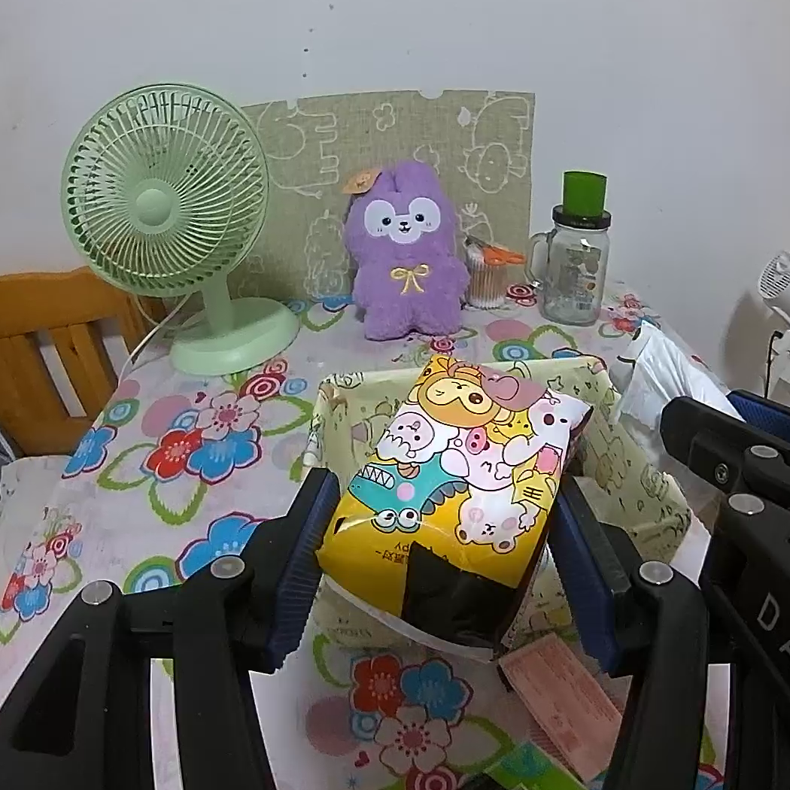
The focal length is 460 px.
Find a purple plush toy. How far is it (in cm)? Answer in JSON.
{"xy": [410, 284], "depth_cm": 51.8}
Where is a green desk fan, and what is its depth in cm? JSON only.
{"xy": [163, 178], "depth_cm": 33.1}
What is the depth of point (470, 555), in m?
0.096
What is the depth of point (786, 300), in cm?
58.0
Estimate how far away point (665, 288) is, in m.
0.722
